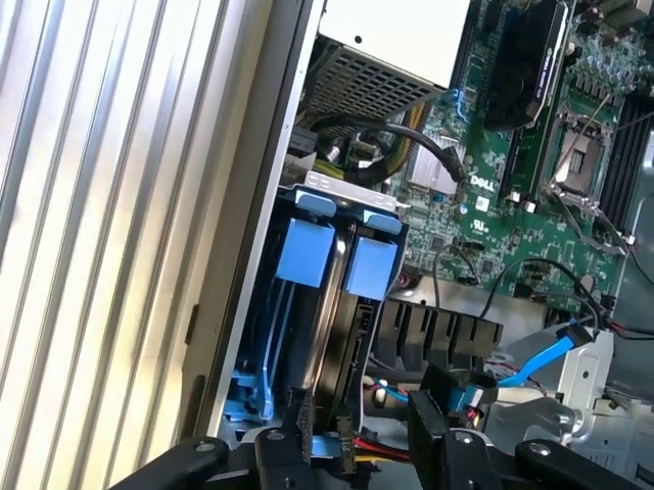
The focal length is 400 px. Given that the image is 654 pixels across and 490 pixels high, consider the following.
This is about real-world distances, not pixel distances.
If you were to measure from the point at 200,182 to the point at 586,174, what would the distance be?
370 millimetres

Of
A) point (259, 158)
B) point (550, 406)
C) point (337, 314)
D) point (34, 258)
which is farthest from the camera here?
point (34, 258)

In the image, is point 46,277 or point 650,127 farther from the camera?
point 650,127

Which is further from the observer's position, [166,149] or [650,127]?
[650,127]

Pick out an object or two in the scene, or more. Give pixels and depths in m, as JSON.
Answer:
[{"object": "disk", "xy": [349, 342], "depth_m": 0.189}]

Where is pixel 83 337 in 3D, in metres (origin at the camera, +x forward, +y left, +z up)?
(0.294, 0.179, -0.065)

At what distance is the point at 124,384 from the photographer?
0.306 m

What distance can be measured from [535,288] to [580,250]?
6.9cm

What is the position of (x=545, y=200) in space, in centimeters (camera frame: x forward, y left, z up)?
(38.8, -21.3, 4.8)

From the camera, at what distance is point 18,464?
28.7cm

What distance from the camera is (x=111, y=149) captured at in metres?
0.290

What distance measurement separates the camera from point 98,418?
0.992 ft

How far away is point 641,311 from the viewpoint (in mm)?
395

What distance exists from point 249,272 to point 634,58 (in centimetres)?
47.3

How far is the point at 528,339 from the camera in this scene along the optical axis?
0.337 m

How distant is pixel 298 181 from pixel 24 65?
23.1 centimetres

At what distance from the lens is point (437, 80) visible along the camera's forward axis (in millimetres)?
176

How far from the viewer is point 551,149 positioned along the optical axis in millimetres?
383
